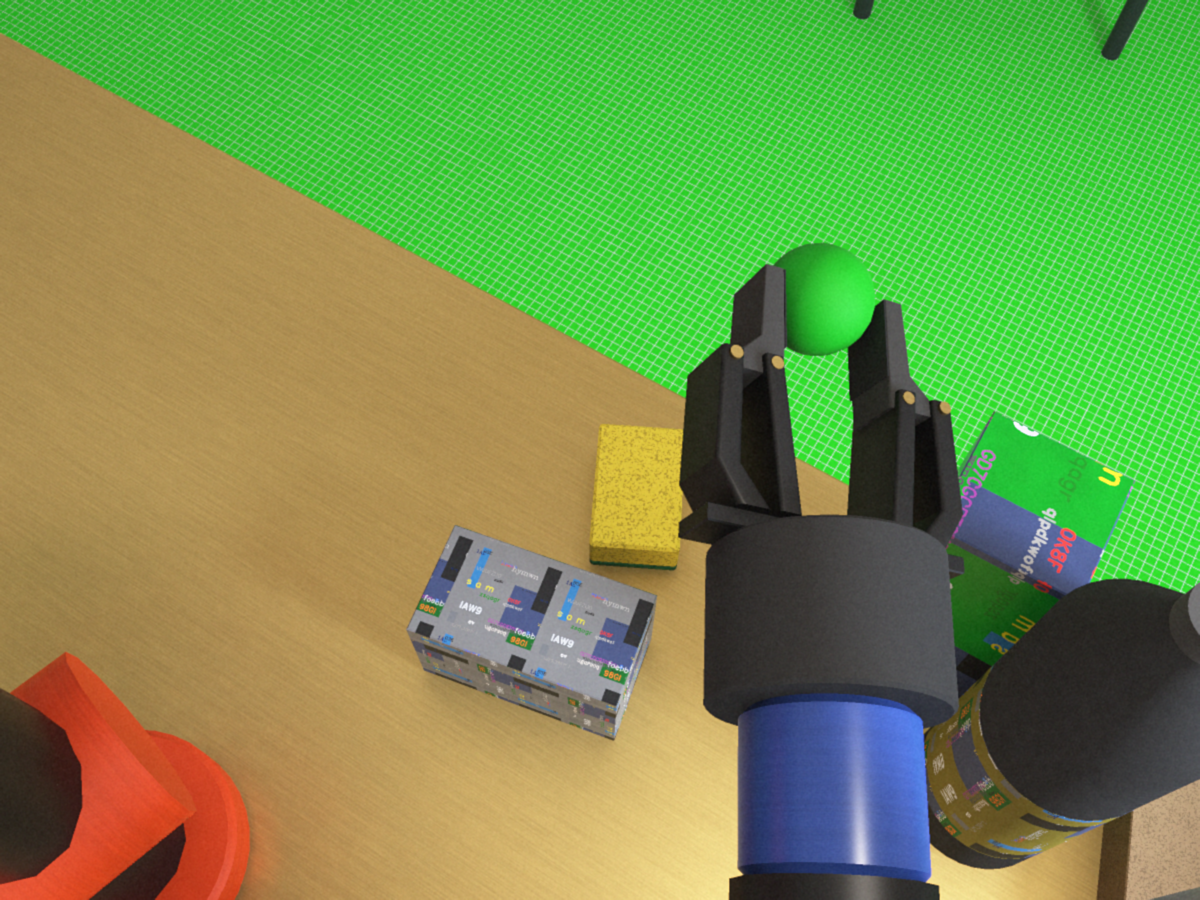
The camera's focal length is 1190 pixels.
Prompt: Which is at a greater distance from the camera, the ball located at x=825, y=298 or the point at x=57, y=843?
Response: the point at x=57, y=843

Prompt: Compute the depth of the point at x=598, y=305 in camera coordinates.
Response: 159.6 centimeters

Prompt: Could you estimate how much farther the sponge located at x=636, y=497 is from the camera than the box located at x=1023, y=537?
Response: 18.3 centimeters

Prompt: Which is further into the scene, the point at x=669, y=628 or the point at x=1172, y=634?
Response: the point at x=669, y=628

Prompt: Estimate the distance from the camera to the point at x=497, y=126.
Response: 173.9 centimeters

Prompt: The point at x=21, y=692 — depth?
Response: 54.3 centimeters

Prompt: Looking at this photo, what's the depth of the point at x=529, y=572?
Response: 67.5 centimeters

